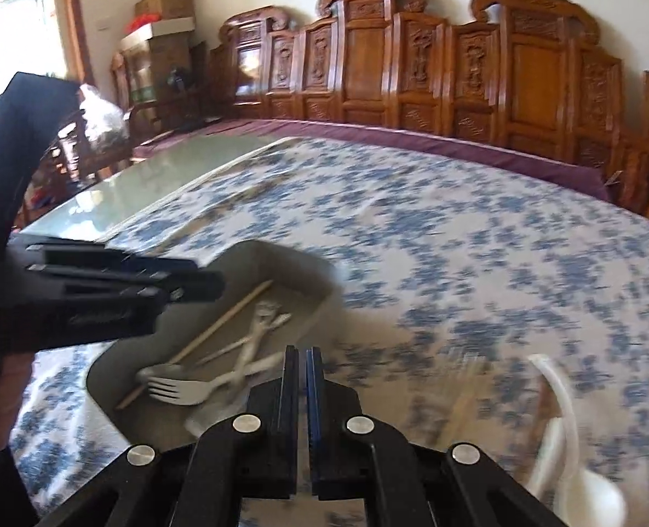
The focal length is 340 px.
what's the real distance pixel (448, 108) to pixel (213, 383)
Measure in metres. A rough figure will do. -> approx. 1.27 m
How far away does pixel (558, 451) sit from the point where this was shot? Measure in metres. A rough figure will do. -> approx. 0.17 m
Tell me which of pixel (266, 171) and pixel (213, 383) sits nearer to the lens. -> pixel (213, 383)
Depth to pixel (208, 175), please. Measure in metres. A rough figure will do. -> approx. 0.63 m
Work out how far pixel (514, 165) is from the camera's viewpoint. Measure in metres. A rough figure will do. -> approx. 0.92 m
